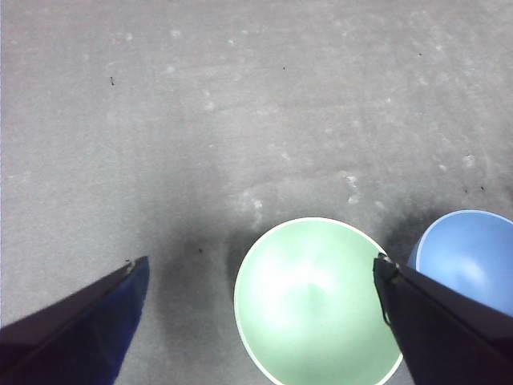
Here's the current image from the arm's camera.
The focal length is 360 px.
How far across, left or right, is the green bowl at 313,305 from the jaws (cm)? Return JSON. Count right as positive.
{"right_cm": 5.1}
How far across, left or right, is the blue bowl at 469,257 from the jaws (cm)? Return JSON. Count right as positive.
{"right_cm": 23.1}
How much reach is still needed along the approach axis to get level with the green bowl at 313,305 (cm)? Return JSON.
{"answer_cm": 19.2}
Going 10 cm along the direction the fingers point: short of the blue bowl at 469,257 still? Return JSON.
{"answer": true}
